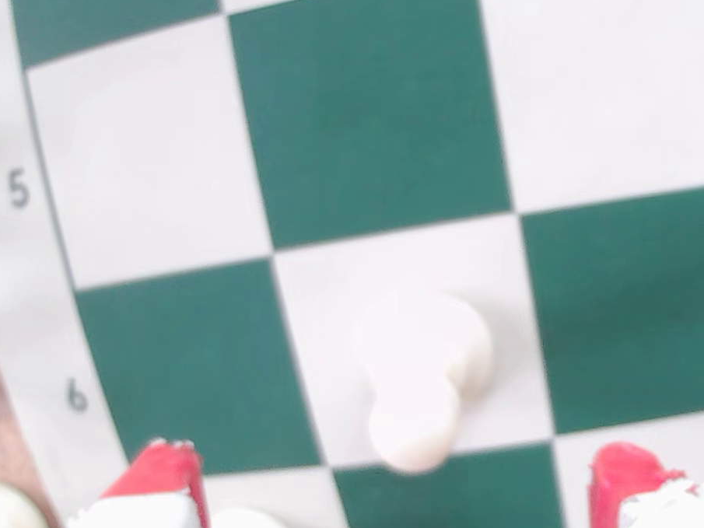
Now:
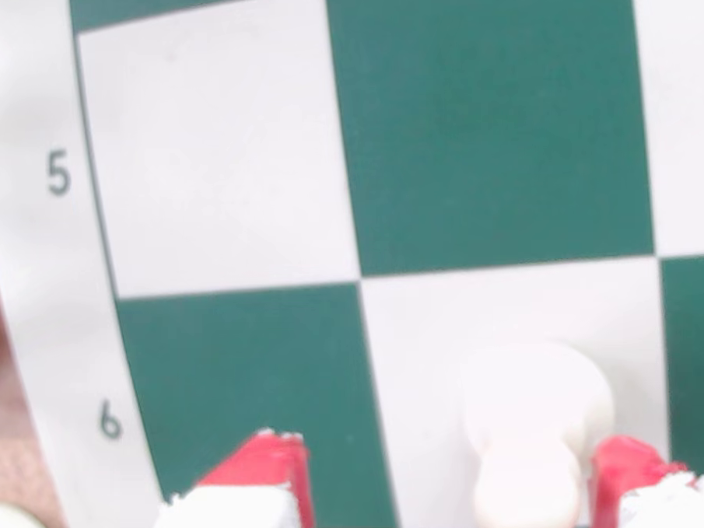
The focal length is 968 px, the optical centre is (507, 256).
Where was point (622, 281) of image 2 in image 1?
[489, 237]
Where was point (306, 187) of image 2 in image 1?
[224, 181]
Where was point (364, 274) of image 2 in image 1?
[275, 249]
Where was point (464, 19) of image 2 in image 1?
[340, 31]
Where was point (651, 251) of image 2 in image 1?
[511, 209]
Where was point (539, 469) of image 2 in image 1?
[424, 394]
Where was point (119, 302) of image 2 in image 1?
[77, 292]
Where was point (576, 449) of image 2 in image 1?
[457, 382]
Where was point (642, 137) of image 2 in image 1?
[495, 115]
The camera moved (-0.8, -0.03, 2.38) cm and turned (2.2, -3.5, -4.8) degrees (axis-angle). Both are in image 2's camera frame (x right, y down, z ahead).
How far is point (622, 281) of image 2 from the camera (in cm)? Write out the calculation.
Match in image 1: (489, 237)
Lens distortion: small
Corrected for the turn = (489, 237) rotated by (-2.2, 3.5, 4.8) degrees = (548, 275)
Parallax in x = 548 − 622 = -74 px
Pixels from centre = 548 − 507 = 41 px
Depth = (focal length × move right − pixels from centre × move ahead) ÷ parallax = (968 × (-0.8) − 41 × 2.38) ÷ (-74) = (-774.4 − 97.58) ÷ (-74) = -871.98 ÷ (-74) = 11.8 cm
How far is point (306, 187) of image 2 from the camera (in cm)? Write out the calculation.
Match in image 1: (224, 181)
Lens distortion: too large to triangulate
Depth by eye ≈ 12.0 cm
